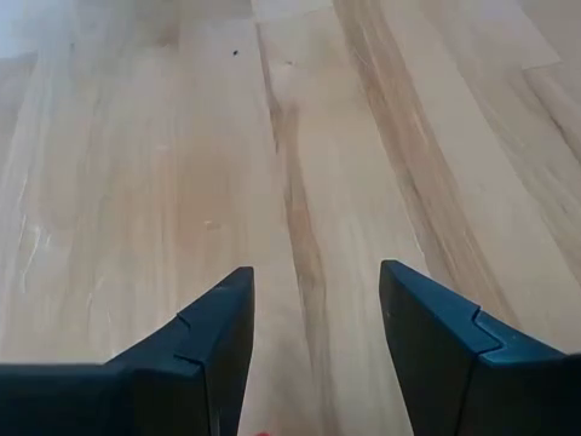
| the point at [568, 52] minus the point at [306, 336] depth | 2 inches |
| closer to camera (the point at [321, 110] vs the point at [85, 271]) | the point at [85, 271] |
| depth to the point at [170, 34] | 9 inches |
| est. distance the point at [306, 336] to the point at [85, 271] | 4 inches |
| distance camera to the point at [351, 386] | 5 inches |
